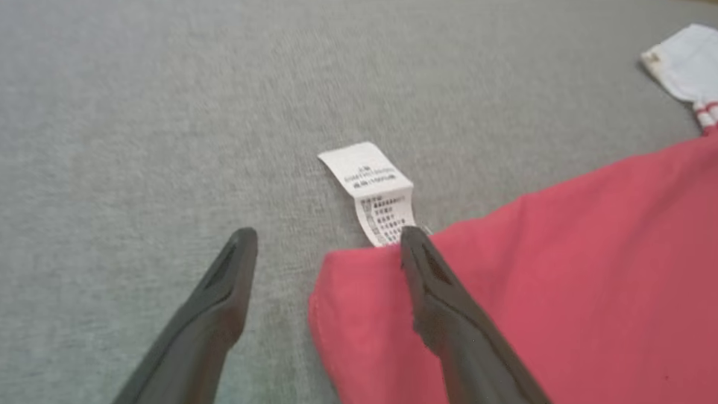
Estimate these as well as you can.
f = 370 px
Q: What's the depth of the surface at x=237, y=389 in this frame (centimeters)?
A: 10.8
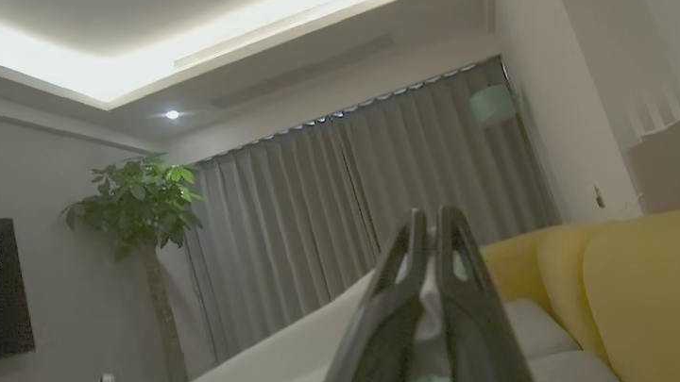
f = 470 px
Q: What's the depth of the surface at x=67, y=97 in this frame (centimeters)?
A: 319.4
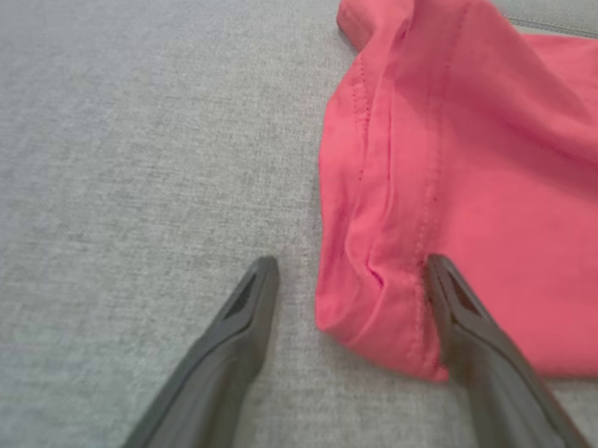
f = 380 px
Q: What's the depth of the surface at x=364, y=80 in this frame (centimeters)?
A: 13.6
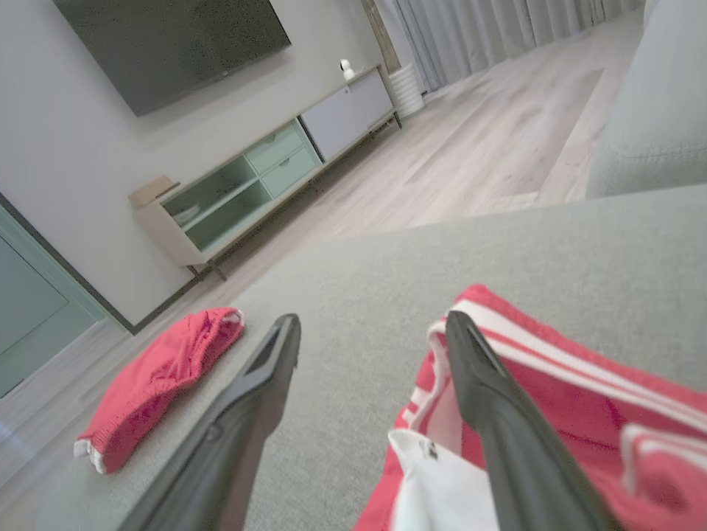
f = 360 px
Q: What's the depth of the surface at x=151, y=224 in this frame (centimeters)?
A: 189.5
